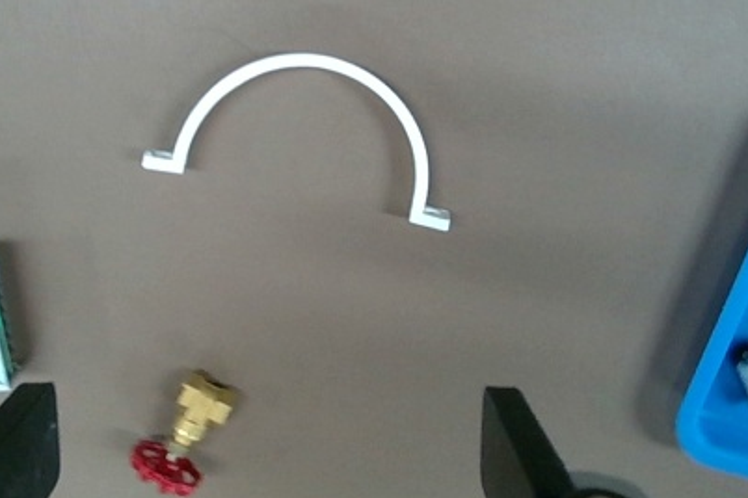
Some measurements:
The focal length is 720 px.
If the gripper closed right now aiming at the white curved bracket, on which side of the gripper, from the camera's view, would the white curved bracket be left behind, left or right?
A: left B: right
A
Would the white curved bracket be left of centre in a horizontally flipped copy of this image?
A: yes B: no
B
